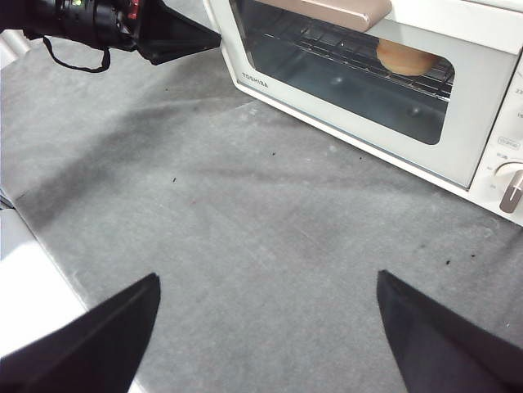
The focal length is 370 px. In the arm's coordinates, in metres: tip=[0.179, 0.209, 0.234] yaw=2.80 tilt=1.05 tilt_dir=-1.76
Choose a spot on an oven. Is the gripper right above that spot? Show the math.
Oven: at (454, 81)
Going straight down, the gripper lands: below the image
Offset right in the image ≈ 0.111 m
Offset up in the image ≈ 0.160 m
Image right, in the arm's axes = (cos(yaw), sin(yaw)) = (cos(2.80), sin(2.80)) = (-0.942, 0.335)
Image up, in the arm's axes = (-sin(yaw), cos(yaw)) = (-0.335, -0.942)
Move = offset right × image right + offset up × image up = 0.111 × (-0.942, 0.335) + 0.160 × (-0.335, -0.942) = (-0.158, -0.114) m
New position = tip + move = (0.179, 0.209) + (-0.158, -0.114) = (0.021, 0.095) m
Distance to move = √((-0.158)² + (-0.114)²) = 0.195 m
Lined up (within 0.02 m)? 0.195 ≥ 0.02, so no
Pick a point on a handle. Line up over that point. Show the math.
Handle: at (358, 15)
Going straight down, the gripper lands: below the image
Offset right in the image ≈ 0.052 m
Offset up in the image ≈ 0.173 m
Image right, in the arm's axes = (cos(yaw), sin(yaw)) = (cos(2.80), sin(2.80)) = (-0.942, 0.335)
Image up, in the arm's axes = (-sin(yaw), cos(yaw)) = (-0.335, -0.942)
Move = offset right × image right + offset up × image up = 0.052 × (-0.942, 0.335) + 0.173 × (-0.335, -0.942) = (-0.107, -0.146) m
New position = tip + move = (0.179, 0.209) + (-0.107, -0.146) = (0.072, 0.063) m
Distance to move = √((-0.107)² + (-0.146)²) = 0.181 m
Lined up before moving (within 0.02 m)? 0.181 ≥ 0.02, so no
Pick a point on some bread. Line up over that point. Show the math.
Bread: at (400, 59)
Going straight down, the gripper lands: below the image
Offset right in the image ≈ 0.088 m
Offset up in the image ≈ 0.216 m
Image right, in the arm's axes = (cos(yaw), sin(yaw)) = (cos(2.80), sin(2.80)) = (-0.942, 0.335)
Image up, in the arm's axes = (-sin(yaw), cos(yaw)) = (-0.335, -0.942)
Move = offset right × image right + offset up × image up = 0.088 × (-0.942, 0.335) + 0.216 × (-0.335, -0.942) = (-0.155, -0.174) m
New position = tip + move = (0.179, 0.209) + (-0.155, -0.174) = (0.024, 0.035) m
Distance to move = √((-0.155)² + (-0.174)²) = 0.233 m
Lined up before moving (within 0.02 m)? 0.233 ≥ 0.02, so no
